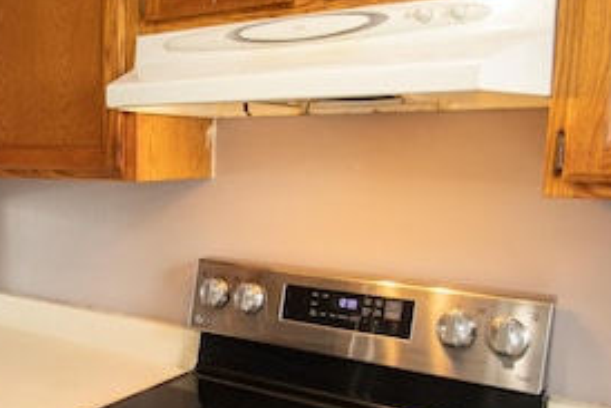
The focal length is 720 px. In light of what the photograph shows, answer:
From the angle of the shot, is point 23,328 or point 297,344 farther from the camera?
point 23,328

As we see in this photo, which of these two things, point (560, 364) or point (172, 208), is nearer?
point (560, 364)

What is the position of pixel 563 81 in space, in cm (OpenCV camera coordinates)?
(35, -17, 115)

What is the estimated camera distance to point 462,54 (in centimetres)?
115

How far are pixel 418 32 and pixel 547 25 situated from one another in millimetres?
172

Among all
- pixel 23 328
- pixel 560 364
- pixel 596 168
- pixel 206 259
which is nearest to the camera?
pixel 596 168

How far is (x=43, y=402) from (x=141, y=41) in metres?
0.77

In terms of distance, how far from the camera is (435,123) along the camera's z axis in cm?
150

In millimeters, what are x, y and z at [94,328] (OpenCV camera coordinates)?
(-571, 338, 1881)

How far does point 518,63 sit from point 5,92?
44.8 inches

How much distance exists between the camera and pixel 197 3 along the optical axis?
1399 millimetres

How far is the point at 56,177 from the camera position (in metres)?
1.59

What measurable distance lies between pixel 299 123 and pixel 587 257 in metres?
0.61

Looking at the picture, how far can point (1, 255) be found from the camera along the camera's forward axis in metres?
2.11

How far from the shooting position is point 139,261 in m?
1.85

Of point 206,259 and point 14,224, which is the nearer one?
point 206,259

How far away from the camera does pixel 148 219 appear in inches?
72.4

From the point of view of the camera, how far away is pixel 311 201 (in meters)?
1.63

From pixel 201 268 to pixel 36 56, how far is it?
24.4 inches

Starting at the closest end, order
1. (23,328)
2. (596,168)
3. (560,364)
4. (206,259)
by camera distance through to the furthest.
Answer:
(596,168) < (560,364) < (206,259) < (23,328)

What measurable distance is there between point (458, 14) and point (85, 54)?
0.78m

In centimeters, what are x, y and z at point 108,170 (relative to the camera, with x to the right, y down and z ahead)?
(-42, -7, 151)

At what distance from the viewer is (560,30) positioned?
3.76 ft
